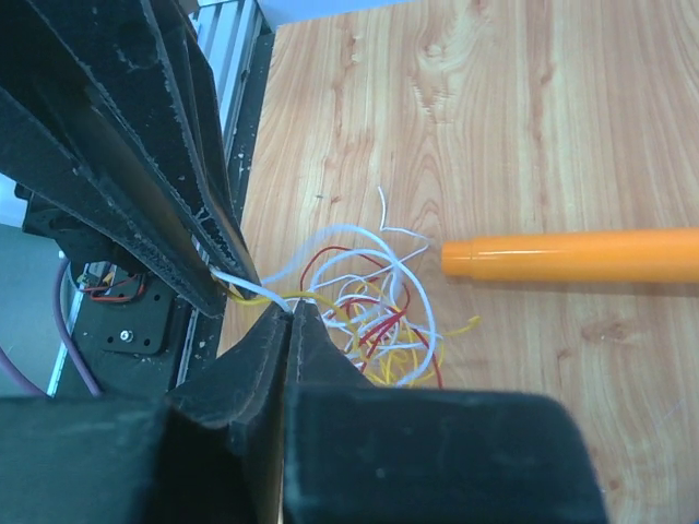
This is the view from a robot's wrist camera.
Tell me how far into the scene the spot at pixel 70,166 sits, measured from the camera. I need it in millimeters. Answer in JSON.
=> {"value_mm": 95}
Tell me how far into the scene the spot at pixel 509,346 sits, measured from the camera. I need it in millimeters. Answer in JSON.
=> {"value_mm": 330}
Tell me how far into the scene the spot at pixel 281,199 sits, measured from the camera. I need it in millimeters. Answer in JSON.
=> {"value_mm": 420}
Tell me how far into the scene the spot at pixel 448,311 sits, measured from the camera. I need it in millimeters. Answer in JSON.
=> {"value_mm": 349}
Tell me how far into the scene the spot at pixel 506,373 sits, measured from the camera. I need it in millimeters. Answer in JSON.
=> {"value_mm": 325}
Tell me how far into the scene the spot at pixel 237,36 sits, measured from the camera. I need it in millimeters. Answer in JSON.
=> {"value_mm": 508}
